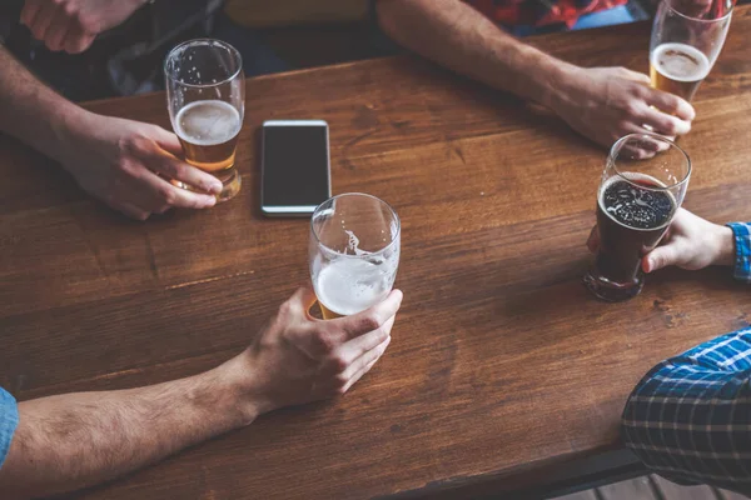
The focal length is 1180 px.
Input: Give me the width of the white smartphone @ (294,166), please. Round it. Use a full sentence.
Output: From the image, the width of the white smartphone @ (294,166) is estimated at 0.07 m.
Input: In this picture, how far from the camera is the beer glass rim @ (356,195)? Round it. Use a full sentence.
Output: The range from the camera to the beer glass rim @ (356,195) is 1.09 m.
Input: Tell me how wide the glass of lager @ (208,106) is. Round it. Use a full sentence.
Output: Edge to edge, the glass of lager @ (208,106) spans 0.08 m.
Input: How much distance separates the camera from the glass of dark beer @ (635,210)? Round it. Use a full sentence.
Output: Along the camera's viewing axis, the glass of dark beer @ (635,210) is 1.11 m out.
